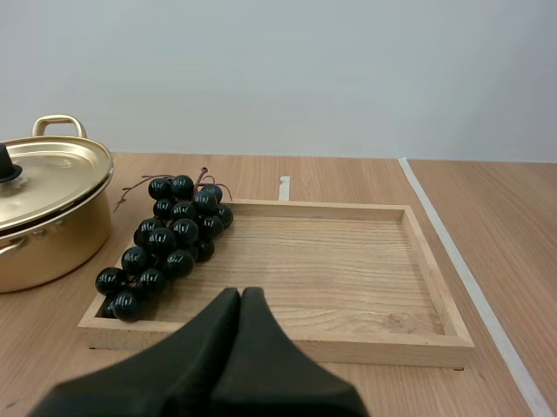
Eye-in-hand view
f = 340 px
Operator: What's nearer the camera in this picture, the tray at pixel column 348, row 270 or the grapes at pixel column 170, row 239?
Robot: The grapes.
